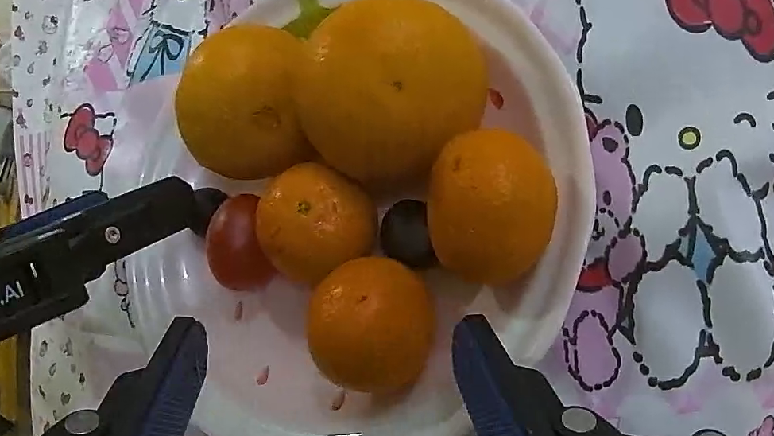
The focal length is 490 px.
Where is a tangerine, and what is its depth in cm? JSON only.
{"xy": [372, 325], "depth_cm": 13.6}
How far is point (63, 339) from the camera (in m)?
0.262
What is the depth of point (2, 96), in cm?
166.4
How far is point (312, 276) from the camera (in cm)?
16.8
